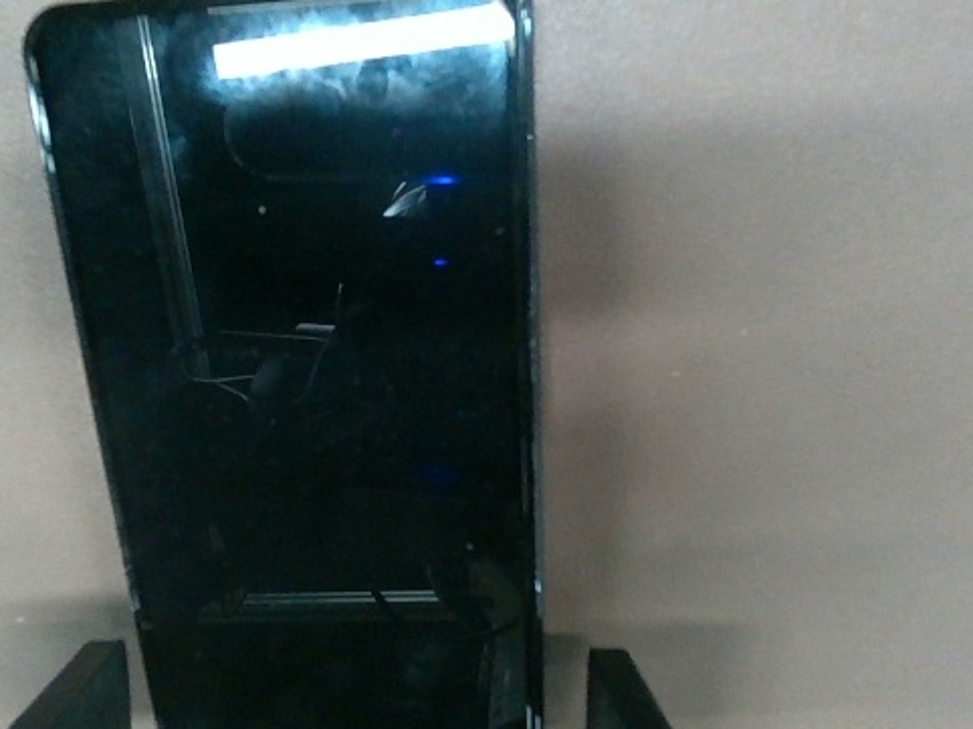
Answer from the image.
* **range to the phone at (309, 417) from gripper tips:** 2.7 inches
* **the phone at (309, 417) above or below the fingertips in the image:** above
